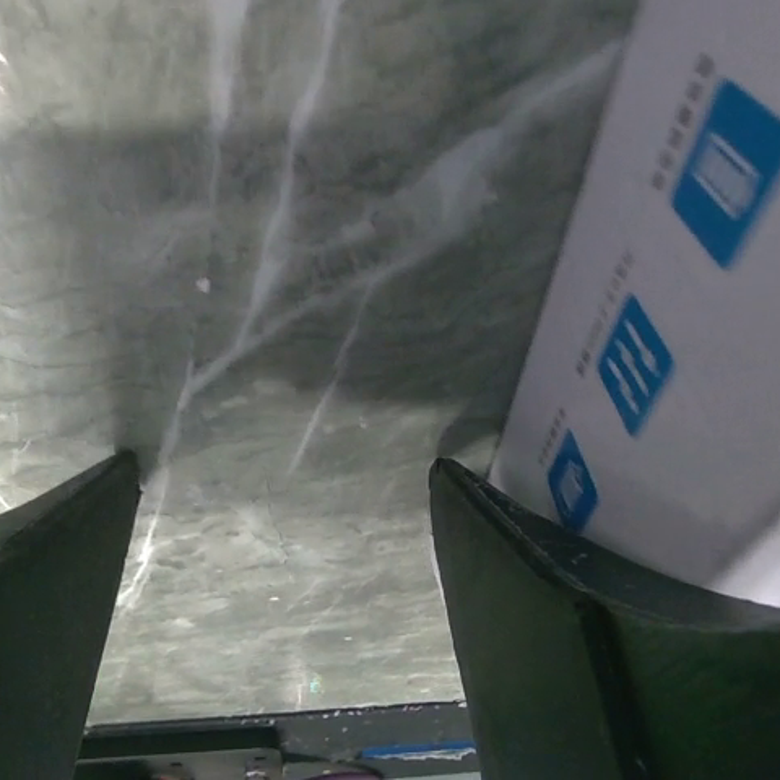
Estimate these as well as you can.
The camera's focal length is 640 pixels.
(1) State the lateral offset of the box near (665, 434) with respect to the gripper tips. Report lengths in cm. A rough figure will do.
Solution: 6 to the right
